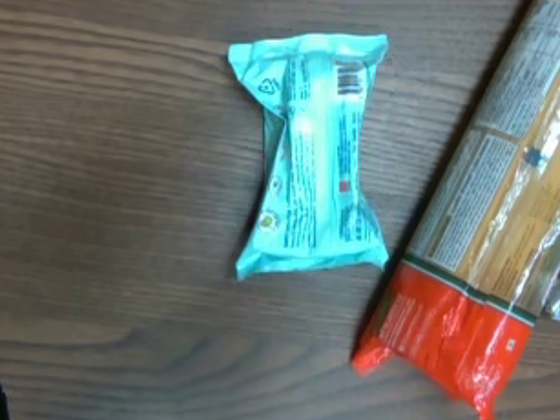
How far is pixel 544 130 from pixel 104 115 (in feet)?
0.765

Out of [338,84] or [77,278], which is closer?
[338,84]

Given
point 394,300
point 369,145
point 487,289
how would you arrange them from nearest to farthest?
point 487,289, point 394,300, point 369,145

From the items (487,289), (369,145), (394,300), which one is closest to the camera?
(487,289)

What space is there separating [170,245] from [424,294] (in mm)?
139

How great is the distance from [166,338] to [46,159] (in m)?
0.117

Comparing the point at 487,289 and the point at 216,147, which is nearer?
the point at 487,289

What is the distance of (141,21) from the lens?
0.326 meters

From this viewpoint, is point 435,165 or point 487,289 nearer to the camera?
point 487,289

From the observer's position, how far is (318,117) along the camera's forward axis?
30.0 cm

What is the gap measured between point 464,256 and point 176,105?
0.174 meters

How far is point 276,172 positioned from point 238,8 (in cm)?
9.9

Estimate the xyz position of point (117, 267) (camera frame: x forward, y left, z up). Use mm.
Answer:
(330, 88, -31)

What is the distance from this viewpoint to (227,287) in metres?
0.334

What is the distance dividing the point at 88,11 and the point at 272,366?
22.0cm

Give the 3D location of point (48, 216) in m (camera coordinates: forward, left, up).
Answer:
(0.326, 0.125, -0.003)

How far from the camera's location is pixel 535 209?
0.295 meters

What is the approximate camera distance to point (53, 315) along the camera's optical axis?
328 mm

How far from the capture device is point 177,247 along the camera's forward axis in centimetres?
33.1

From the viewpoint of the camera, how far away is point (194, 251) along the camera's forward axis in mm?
332

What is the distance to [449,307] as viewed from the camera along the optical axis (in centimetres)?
29.6

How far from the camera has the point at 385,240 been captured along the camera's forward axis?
33.9 cm

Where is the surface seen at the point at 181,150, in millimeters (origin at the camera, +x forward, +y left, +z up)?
(330, 54, 33)
